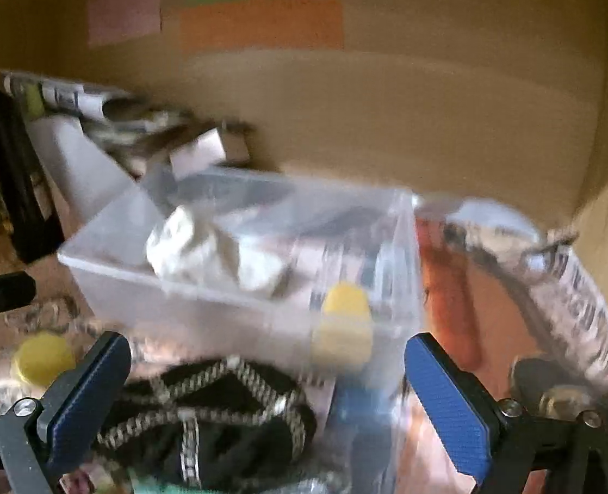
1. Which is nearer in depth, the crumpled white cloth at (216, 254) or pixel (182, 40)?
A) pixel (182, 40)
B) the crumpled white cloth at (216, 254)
B)
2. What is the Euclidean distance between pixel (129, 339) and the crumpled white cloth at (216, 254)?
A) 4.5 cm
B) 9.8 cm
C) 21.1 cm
B)
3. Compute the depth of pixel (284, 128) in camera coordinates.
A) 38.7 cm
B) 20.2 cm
A)
